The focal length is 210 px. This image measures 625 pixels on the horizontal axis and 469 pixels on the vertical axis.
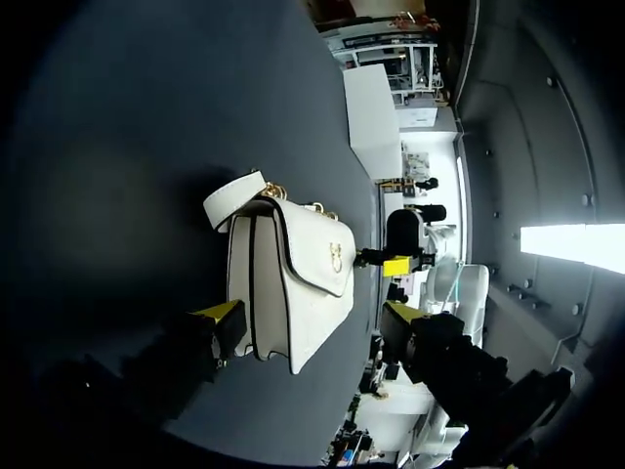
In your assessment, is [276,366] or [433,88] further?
[433,88]

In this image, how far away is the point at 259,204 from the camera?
14.1cm

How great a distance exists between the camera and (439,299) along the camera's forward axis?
433 mm

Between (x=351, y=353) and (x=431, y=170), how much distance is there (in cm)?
589.8

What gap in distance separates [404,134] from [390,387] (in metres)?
6.583

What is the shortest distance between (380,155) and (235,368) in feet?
2.088

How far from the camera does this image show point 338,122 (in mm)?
471

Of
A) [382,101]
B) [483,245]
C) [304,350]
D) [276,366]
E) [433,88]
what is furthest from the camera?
[483,245]

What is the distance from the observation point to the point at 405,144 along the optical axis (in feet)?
17.109

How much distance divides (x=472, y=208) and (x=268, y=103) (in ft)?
18.474

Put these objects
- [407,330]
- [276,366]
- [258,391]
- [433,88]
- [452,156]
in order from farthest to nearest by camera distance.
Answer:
1. [452,156]
2. [433,88]
3. [276,366]
4. [258,391]
5. [407,330]

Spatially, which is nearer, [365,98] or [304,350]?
[304,350]

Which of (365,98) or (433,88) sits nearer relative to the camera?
(365,98)

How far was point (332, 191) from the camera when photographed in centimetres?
40.8

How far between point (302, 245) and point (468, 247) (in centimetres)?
568.1

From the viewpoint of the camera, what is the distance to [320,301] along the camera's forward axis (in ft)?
0.633

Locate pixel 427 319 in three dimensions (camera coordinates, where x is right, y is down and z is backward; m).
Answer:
(0.052, 0.039, -0.078)

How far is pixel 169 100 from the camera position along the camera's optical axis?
0.323 ft

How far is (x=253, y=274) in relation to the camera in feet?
0.475

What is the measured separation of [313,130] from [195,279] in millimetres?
304

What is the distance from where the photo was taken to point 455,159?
15.046 feet

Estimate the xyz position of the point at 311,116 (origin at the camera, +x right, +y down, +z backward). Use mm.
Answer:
(-2, -201, -319)

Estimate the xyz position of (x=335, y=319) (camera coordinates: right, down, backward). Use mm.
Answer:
(28, 104, -232)
